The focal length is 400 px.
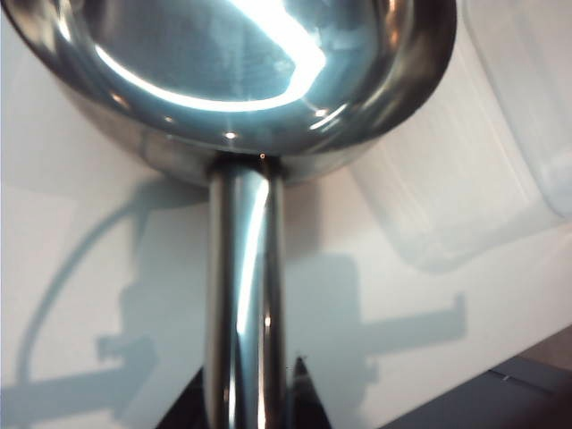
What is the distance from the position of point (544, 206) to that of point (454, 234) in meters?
0.05

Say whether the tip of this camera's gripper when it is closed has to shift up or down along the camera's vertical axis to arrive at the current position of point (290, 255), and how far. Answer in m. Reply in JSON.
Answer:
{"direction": "up", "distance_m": 0.022}

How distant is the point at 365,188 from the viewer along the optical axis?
0.17m

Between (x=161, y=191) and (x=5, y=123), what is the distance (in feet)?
0.18

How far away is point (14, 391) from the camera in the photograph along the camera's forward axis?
0.14 metres

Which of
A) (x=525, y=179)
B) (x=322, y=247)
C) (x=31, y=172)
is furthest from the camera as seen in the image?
(x=525, y=179)

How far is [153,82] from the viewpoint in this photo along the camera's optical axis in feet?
0.45

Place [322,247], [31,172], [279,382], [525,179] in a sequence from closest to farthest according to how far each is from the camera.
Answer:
[279,382] → [31,172] → [322,247] → [525,179]

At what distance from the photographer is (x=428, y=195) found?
0.18 meters

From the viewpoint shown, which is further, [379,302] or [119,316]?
[379,302]

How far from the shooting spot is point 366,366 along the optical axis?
0.17 m

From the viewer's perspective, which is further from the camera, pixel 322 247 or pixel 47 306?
pixel 322 247

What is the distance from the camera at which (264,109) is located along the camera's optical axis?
0.14 meters

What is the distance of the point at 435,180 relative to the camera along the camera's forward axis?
17.9cm

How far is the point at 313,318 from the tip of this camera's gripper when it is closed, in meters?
0.07

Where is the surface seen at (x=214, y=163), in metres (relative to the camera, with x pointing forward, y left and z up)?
(0.107, 0.021, 0.014)

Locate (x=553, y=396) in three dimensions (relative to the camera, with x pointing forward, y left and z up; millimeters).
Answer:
(199, -127, -89)

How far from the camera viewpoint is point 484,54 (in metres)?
0.18

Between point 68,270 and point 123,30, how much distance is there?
0.08 metres

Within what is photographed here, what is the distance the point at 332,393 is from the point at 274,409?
0.10m

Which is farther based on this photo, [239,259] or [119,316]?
[119,316]

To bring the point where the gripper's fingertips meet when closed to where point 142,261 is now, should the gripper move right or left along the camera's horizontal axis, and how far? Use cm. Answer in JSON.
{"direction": "left", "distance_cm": 4.5}

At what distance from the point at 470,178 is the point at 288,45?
100 mm

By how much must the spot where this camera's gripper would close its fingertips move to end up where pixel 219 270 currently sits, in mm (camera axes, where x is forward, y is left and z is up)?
(1, 8, 25)

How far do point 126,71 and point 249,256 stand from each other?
0.08 meters

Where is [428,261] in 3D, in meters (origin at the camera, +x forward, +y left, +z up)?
(0.179, -0.059, -0.020)

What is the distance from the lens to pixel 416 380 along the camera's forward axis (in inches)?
6.99
